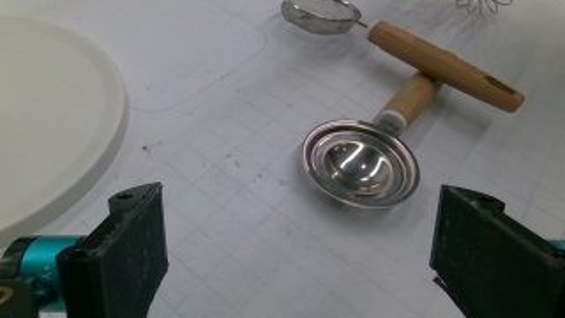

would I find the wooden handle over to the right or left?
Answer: right
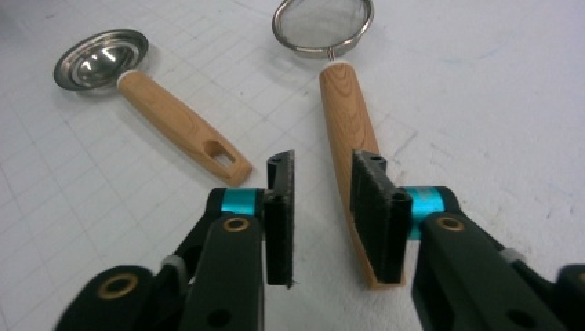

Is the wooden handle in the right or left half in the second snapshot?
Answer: left
